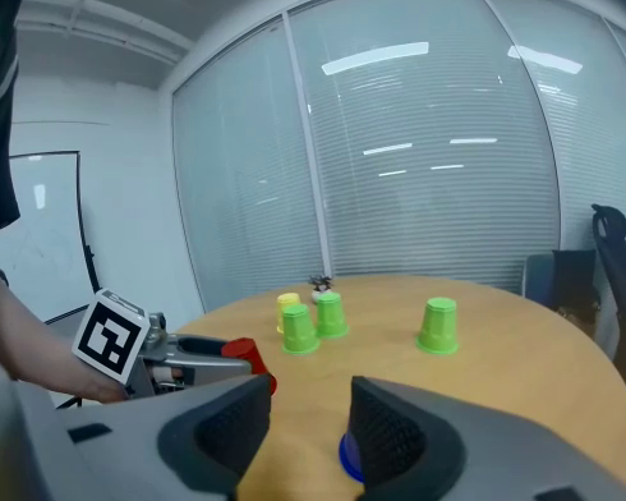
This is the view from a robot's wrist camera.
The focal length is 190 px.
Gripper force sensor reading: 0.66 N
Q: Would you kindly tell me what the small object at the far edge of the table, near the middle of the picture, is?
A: It looks like a small potted plant in a pale pot.
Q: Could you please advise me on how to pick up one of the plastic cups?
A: Grip it gently around the sides so that the thin plastic isn't crushed.
Q: Determine whether the spot at pixel (358, 238) or the spot at pixel (447, 293) is closer to the camera.
A: The spot at pixel (447, 293)
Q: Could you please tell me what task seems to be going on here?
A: Picking up and moving plastic cups
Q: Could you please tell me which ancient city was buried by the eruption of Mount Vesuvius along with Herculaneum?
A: Pompeii was buried by the eruption in AD 79.
Q: From the camera, how far is the blue cup @ (349, 454)?
A: 11.5 cm
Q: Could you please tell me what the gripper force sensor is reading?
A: 0.66 N
